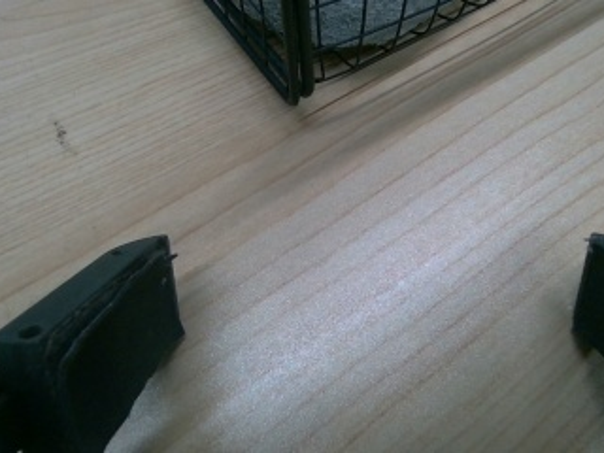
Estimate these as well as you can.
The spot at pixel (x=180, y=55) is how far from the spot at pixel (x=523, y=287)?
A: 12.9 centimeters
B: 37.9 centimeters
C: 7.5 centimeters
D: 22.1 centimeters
A: 12.9 centimeters
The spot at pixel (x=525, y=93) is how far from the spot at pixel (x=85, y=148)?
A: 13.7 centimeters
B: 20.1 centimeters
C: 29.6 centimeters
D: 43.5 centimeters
A: 13.7 centimeters
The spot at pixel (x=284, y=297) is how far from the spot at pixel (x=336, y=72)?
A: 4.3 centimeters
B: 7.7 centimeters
B: 7.7 centimeters
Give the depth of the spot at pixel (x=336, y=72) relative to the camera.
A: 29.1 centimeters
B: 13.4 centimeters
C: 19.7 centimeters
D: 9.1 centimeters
B: 13.4 centimeters
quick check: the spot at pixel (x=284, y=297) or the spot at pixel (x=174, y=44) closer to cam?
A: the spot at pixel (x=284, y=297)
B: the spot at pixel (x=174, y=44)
A: the spot at pixel (x=284, y=297)
